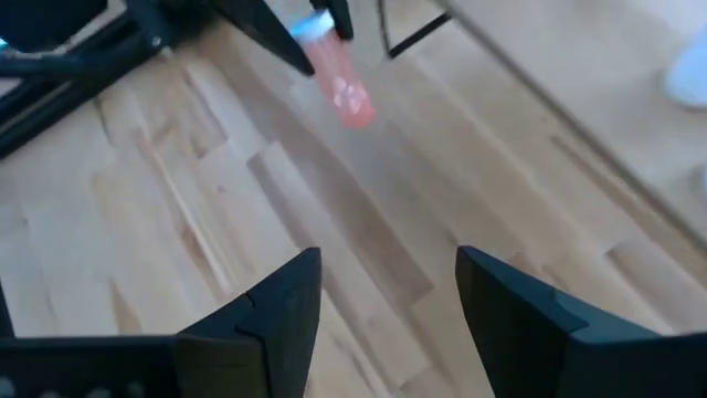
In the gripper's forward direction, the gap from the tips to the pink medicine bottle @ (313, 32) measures 0.118 m.
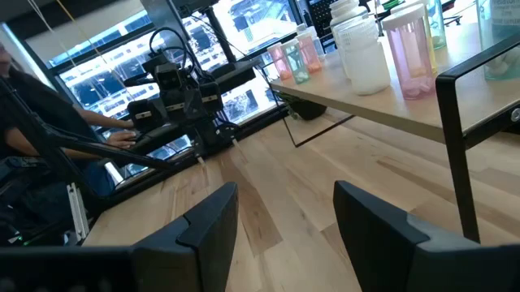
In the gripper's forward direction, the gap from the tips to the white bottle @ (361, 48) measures 0.145 m.
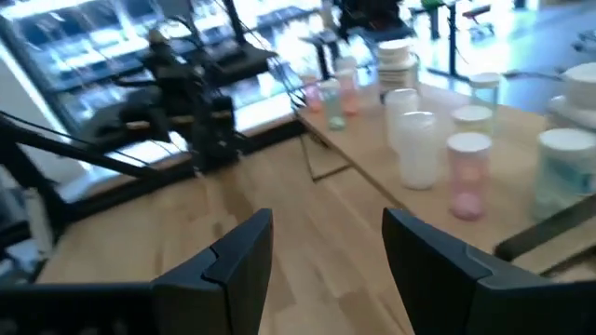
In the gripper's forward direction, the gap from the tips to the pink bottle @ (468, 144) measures 0.095 m.
